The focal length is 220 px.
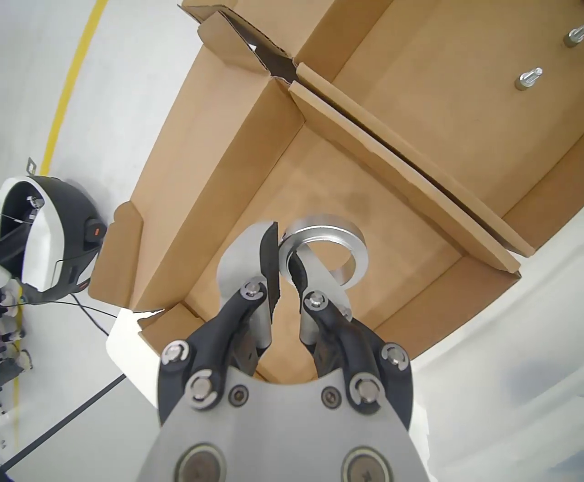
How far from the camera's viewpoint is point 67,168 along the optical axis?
1.31 m

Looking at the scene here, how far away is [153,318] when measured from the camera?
285mm

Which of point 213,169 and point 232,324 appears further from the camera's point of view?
point 213,169

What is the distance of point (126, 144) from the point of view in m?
1.14

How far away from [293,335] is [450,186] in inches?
8.92

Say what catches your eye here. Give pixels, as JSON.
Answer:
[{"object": "flat silver metal ring", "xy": [325, 230]}]

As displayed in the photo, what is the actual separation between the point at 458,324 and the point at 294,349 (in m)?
0.18

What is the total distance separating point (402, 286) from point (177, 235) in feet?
0.78

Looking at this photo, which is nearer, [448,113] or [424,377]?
[448,113]

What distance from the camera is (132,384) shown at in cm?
61.3

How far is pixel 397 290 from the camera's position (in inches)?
8.79

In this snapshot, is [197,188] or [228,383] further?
[197,188]

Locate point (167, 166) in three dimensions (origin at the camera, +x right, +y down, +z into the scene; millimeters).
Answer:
(-192, -127, 353)

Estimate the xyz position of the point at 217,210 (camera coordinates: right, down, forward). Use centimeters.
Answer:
(-7.2, -3.6, 23.5)

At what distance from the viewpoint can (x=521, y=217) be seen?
6.35 inches

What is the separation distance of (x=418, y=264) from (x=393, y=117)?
141 millimetres

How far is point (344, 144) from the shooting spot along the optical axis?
19.7 cm

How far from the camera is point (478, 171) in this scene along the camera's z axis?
0.603ft
